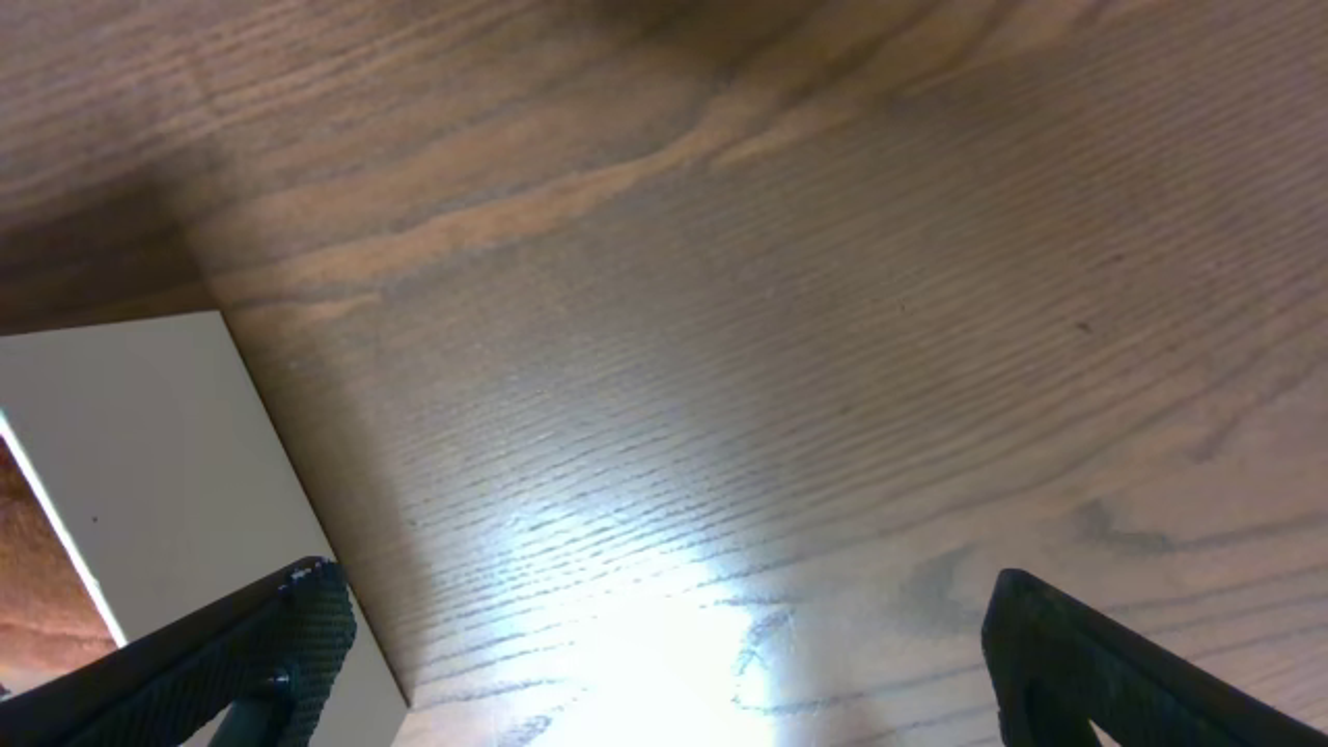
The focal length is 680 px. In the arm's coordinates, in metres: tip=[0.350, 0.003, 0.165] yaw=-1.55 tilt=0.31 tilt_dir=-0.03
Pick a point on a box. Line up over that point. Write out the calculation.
Box: at (146, 436)
Where the gripper would land: (652, 408)
Gap right in the image ≈ -0.155 m
Gap up in the image ≈ 0.000 m
Image right, in the arm's axes = (cos(yaw), sin(yaw)) = (cos(-1.55), sin(-1.55)) = (0.021, -1.000)
Image up, in the arm's axes = (-sin(yaw), cos(yaw)) = (1.000, 0.021)
Move = gap right × image right + gap up × image up = -0.155 × (0.021, -1.000) + 0.000 × (1.000, 0.021) = (-0.003, 0.155) m
Target = tip + move = (0.350, 0.003) + (-0.003, 0.155) = (0.347, 0.158) m
Distance to move = √((-0.003)² + 0.155²) = 0.155 m
Lined up to begin with (within 0.02 m)? 0.155 ≥ 0.02, so no
